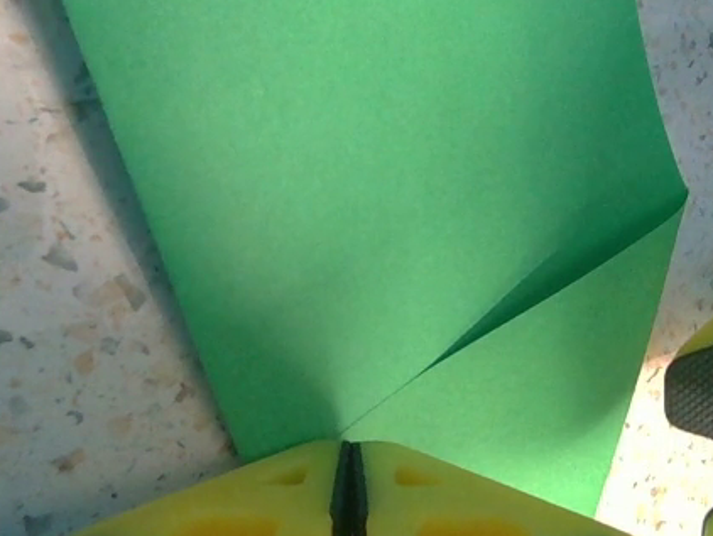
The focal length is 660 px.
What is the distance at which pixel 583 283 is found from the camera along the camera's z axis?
4.64 inches

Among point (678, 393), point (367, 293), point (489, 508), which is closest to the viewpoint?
point (489, 508)

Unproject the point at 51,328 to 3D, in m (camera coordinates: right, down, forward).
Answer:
(-0.033, 0.007, 0.071)

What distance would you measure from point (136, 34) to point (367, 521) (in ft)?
0.189

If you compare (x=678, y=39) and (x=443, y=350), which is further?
(x=678, y=39)

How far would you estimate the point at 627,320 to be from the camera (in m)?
0.127

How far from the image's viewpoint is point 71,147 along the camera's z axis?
0.069 m

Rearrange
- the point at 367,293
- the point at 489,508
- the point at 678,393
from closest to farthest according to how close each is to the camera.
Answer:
the point at 489,508 → the point at 367,293 → the point at 678,393

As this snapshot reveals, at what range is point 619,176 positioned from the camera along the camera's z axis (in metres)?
0.120

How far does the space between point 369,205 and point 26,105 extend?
0.044m

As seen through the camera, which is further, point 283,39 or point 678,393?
point 678,393

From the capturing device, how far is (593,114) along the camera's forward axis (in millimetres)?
114

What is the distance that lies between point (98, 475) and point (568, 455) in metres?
0.082

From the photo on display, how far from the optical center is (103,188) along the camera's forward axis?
0.072m

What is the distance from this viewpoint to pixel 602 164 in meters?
0.117

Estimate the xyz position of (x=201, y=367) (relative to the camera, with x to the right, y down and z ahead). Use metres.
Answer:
(-0.019, 0.012, 0.082)

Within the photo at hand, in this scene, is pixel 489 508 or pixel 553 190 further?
pixel 553 190

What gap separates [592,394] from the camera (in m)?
0.123

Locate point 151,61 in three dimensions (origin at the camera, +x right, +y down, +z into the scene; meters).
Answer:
(-0.023, -0.023, 0.071)

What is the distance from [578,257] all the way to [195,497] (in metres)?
0.076

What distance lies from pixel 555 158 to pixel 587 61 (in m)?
0.018

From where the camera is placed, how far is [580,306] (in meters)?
0.118

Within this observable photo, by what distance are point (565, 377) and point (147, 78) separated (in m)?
0.086
